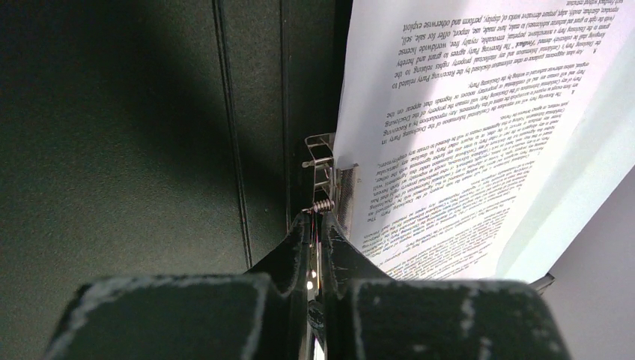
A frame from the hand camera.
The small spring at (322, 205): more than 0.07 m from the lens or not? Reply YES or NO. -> YES.
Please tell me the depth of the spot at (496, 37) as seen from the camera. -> About 0.146 m.
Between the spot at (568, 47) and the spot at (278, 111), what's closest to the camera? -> The spot at (278, 111).
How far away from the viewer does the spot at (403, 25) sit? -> About 0.118 m.
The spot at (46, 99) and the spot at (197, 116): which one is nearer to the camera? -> The spot at (46, 99).
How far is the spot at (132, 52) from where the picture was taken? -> About 0.081 m.
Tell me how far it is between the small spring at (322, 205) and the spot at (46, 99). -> About 0.104 m.
